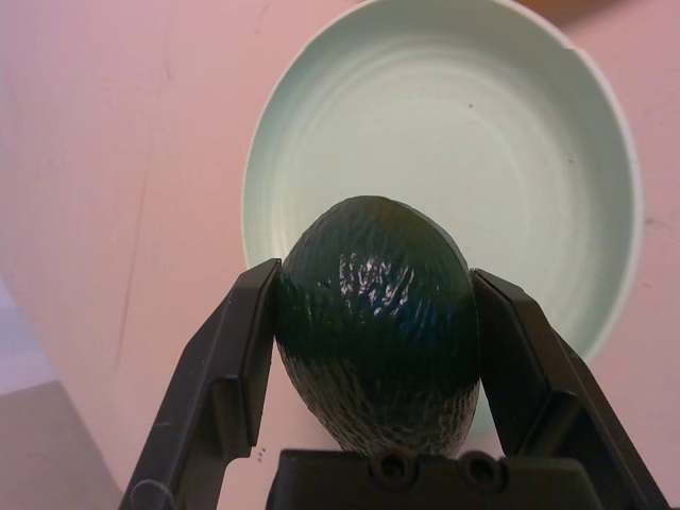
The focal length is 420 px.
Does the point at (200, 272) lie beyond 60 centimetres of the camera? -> No.
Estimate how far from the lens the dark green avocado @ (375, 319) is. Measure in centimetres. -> About 9.5 centimetres.
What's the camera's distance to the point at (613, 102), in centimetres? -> About 15.2 centimetres.
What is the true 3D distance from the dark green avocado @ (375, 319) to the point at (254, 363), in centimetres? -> About 2.8 centimetres.
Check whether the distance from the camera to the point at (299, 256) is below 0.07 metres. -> No.
